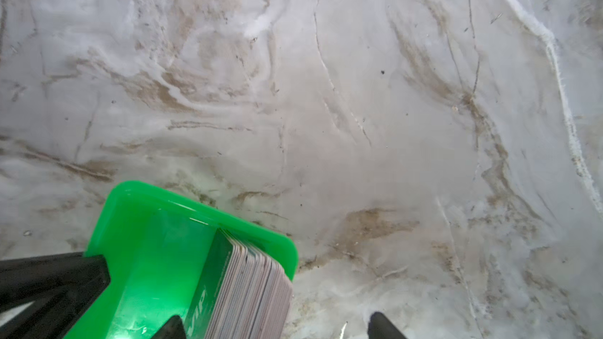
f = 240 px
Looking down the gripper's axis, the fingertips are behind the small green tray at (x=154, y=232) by 0.061 meters.
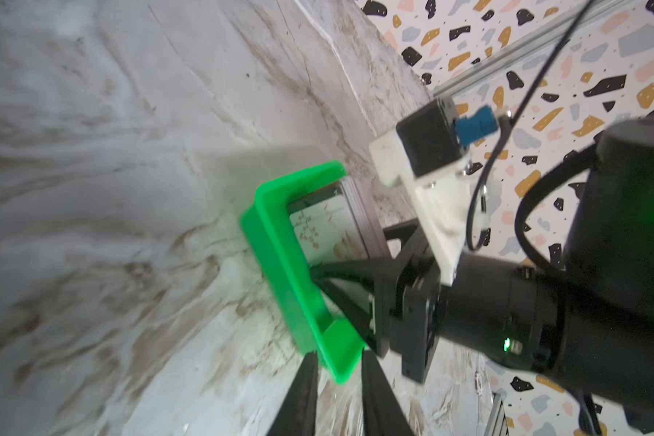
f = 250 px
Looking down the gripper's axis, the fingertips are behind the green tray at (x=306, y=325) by 0.060 meters.
